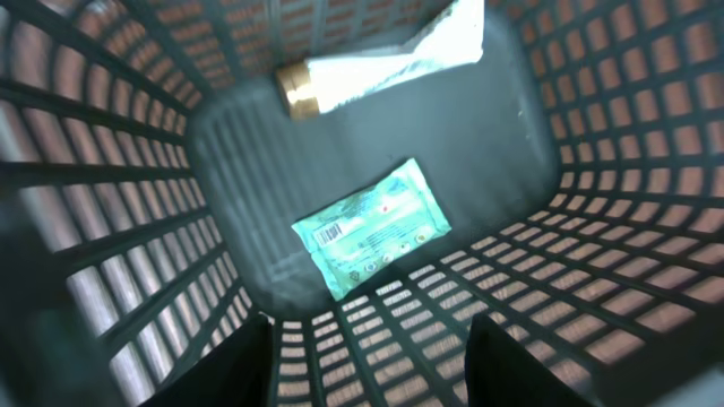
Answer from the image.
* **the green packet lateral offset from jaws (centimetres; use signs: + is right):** 0.6
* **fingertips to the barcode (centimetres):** 26.7
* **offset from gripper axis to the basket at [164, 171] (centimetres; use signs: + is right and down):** (-14.4, 2.2)
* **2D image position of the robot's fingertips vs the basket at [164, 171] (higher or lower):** lower
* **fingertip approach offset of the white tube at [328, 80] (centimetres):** 25.8
